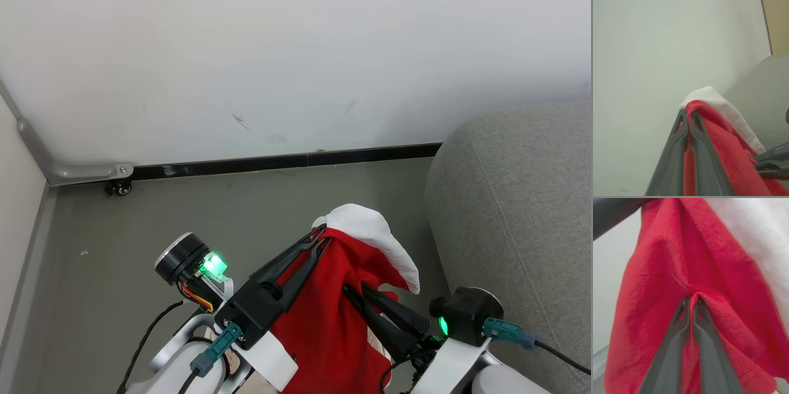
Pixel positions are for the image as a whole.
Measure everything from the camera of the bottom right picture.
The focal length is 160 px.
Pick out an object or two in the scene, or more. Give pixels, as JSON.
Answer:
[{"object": "clothing", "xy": [677, 262]}]

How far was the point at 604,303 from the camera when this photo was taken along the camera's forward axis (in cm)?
61.8

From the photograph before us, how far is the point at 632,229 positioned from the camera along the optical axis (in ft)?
2.23

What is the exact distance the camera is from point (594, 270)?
0.58 metres

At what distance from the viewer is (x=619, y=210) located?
0.09 m

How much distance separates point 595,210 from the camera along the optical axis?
86 mm

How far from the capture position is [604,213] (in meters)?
0.09

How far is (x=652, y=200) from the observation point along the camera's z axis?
0.10 metres
